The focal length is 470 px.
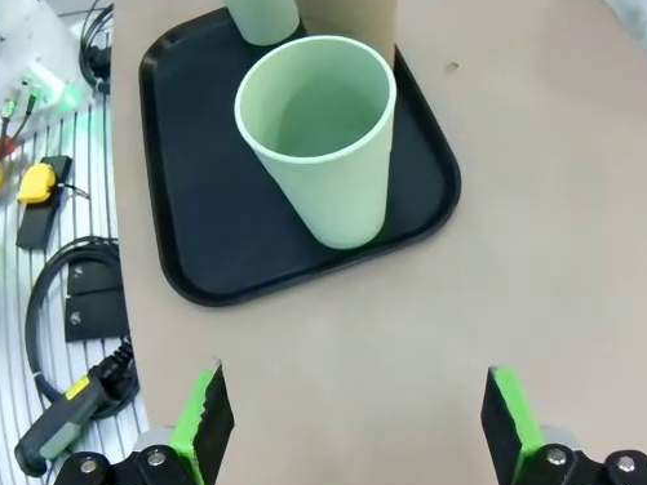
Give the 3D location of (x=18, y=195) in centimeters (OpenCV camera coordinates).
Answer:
(-46.0, -7.1, 60.0)

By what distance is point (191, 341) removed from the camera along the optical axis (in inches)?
14.44

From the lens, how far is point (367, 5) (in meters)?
0.29

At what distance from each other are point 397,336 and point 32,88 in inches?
27.01

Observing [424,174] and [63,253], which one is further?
[63,253]

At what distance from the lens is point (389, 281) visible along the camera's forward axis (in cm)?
36.0

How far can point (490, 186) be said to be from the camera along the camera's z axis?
14.75 inches

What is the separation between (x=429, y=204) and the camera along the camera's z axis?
1.218ft

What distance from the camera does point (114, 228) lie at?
1.951 feet

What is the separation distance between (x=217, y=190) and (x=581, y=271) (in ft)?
1.04

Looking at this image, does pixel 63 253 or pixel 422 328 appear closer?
pixel 422 328

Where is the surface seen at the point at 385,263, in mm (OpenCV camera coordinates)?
(49, 17, 366)

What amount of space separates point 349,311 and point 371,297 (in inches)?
0.80

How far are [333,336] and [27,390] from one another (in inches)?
18.68

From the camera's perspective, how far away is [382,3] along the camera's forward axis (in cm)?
29.4

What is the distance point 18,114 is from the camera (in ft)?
2.09

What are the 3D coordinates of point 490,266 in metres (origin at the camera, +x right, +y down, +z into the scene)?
(0.131, 0.019, 0.352)

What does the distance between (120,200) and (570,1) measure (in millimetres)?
534

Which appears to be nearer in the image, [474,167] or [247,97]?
[247,97]

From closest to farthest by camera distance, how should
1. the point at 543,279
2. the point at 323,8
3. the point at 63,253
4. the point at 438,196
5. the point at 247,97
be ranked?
the point at 247,97 → the point at 323,8 → the point at 543,279 → the point at 438,196 → the point at 63,253

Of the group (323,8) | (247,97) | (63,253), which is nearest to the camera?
(247,97)

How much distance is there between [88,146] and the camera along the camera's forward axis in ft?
2.13

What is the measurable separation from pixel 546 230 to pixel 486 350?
11.2 cm
